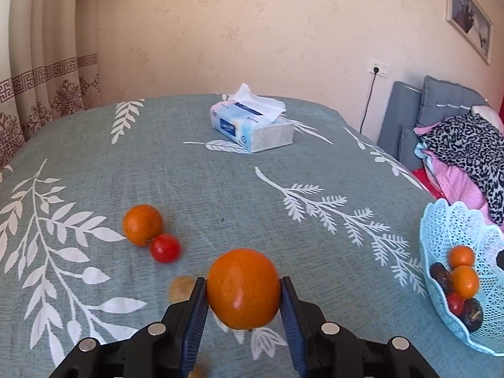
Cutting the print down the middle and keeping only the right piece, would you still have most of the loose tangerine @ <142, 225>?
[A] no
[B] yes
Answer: A
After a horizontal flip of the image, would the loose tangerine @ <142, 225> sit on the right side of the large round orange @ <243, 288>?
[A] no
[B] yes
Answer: B
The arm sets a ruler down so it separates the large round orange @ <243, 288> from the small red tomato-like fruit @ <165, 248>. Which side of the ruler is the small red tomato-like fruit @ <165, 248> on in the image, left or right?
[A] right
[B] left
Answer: B
